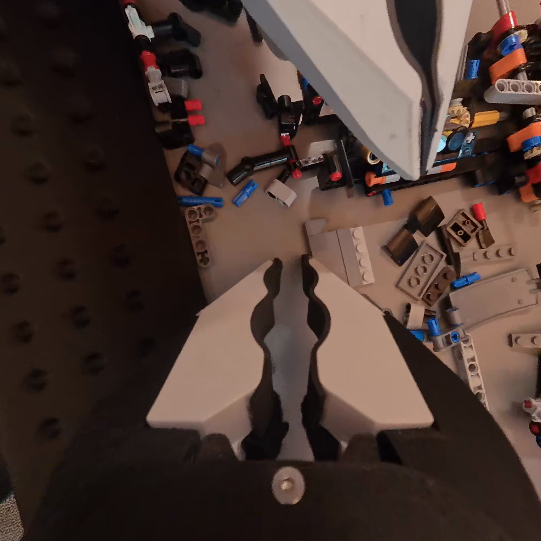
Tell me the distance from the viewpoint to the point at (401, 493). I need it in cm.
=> 4.4
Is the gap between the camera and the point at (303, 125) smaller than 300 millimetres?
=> Yes.
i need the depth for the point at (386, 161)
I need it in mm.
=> 85
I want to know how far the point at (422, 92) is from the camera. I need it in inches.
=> 2.8
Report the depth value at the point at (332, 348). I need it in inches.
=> 3.1
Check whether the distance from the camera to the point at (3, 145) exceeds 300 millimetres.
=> No.
